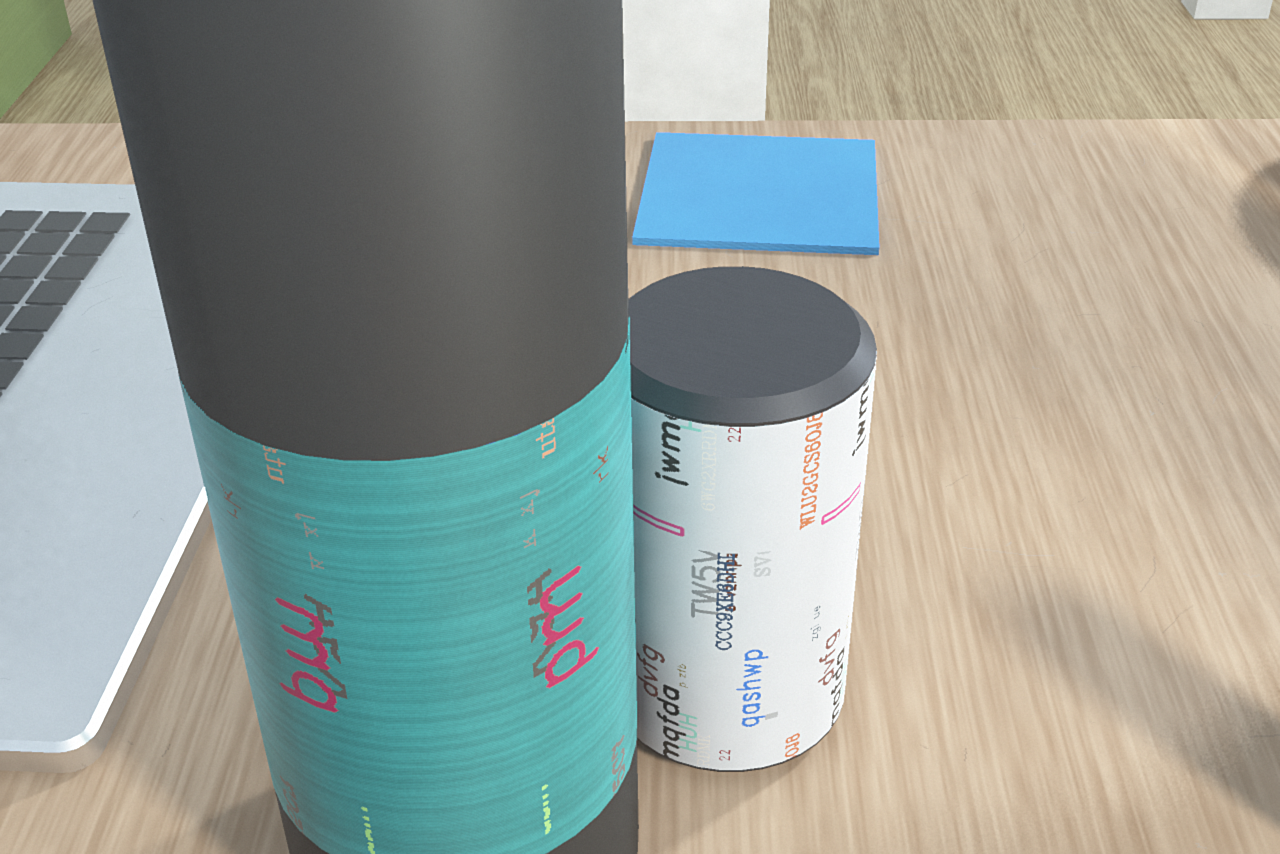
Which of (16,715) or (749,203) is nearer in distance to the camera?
(16,715)

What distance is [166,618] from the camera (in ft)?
1.500

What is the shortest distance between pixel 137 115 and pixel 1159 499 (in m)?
0.366

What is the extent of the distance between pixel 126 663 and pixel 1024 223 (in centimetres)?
41.1

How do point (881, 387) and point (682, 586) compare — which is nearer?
point (682, 586)

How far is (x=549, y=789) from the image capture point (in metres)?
0.325

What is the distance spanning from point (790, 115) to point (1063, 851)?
7.108 feet

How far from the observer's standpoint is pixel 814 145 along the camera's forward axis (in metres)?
0.706

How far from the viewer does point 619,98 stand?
0.262 m

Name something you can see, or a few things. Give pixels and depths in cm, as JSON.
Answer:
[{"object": "tile", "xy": [760, 194], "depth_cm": 66.7}]

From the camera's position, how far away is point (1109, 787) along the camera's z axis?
40.0 centimetres

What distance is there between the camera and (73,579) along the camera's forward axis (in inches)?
17.88

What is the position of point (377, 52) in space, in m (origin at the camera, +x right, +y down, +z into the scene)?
(-0.038, -0.054, 0.220)

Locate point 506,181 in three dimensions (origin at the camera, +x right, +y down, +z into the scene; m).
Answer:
(-0.021, -0.039, 0.241)

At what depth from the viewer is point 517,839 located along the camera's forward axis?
0.329 meters

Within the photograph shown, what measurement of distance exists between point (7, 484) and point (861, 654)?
0.914 ft

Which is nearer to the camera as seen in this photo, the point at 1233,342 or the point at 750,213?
the point at 1233,342

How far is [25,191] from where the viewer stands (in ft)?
2.164
